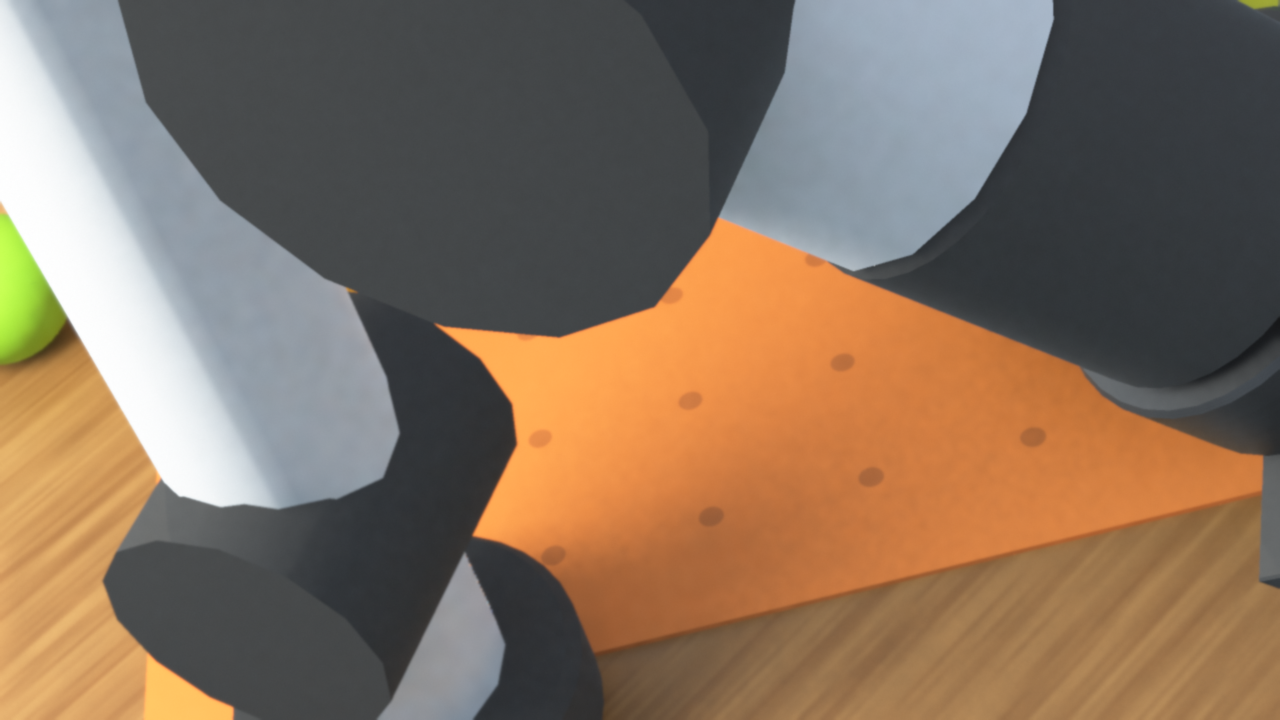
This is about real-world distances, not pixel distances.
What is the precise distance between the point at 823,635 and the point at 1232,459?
0.140m

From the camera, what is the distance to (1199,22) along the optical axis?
0.360 metres

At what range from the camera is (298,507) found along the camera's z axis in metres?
0.603

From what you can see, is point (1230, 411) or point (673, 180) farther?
point (1230, 411)

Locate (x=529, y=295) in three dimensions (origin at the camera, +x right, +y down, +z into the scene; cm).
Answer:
(-1.6, -0.9, 32.6)

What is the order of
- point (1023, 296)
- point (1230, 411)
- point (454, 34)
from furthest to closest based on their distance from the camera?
point (1230, 411) → point (1023, 296) → point (454, 34)

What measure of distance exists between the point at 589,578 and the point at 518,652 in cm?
6.5

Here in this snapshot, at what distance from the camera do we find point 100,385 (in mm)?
885

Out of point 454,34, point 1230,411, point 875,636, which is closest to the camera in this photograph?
point 454,34

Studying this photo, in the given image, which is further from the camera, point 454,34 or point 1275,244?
point 1275,244

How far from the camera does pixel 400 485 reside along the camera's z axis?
0.620m

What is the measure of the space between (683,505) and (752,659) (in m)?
0.069

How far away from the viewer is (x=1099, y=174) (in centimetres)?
34.7

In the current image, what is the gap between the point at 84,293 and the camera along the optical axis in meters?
0.551

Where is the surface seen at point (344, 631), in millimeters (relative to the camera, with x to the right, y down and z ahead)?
(-77, 70, 601)

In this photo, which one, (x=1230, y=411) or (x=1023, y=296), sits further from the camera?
(x=1230, y=411)

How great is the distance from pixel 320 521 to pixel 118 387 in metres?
0.063

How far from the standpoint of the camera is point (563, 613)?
0.705 metres

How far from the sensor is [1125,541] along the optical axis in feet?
2.360

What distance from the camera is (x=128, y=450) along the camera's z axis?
2.810 ft

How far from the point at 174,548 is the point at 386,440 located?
0.205ft

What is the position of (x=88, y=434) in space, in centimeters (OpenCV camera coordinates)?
(-20.6, 2.8, 86.8)

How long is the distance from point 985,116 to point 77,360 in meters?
0.624
